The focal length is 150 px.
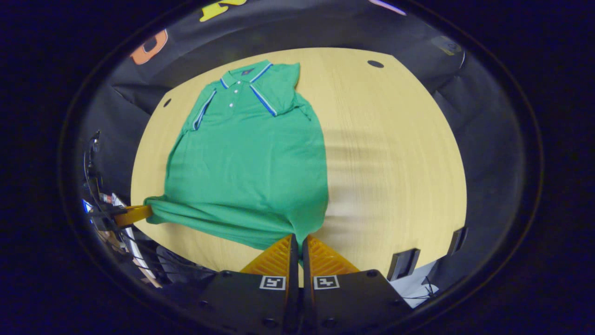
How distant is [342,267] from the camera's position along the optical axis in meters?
0.080

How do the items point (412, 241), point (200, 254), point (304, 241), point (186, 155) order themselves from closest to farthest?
point (304, 241), point (412, 241), point (200, 254), point (186, 155)

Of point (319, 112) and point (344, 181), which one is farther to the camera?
point (319, 112)

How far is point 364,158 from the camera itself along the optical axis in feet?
0.773

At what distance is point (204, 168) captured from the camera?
26.9 cm

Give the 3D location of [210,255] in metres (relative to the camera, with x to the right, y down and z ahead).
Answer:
(-0.185, 0.200, 0.225)

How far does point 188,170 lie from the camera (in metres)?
0.275

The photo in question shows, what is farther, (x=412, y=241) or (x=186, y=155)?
(x=186, y=155)

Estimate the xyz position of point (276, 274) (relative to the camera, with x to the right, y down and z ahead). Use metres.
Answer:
(-0.014, 0.075, 0.073)

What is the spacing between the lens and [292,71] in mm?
319

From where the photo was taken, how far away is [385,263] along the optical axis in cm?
18.0

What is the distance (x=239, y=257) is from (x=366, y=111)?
0.409m

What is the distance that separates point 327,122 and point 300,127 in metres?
0.053

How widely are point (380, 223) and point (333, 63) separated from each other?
1.560 ft

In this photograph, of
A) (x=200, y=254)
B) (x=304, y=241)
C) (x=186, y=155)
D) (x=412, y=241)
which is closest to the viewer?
(x=304, y=241)

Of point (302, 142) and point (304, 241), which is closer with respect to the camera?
point (304, 241)

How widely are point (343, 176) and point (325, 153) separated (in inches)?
2.08

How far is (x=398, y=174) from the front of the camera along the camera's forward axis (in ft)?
0.719

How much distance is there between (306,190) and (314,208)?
0.113 ft

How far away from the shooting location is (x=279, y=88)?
0.297 m

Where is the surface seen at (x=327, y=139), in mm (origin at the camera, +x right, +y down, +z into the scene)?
(51, -63, 253)

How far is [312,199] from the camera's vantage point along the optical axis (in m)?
0.226

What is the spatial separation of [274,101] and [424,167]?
34.4 cm
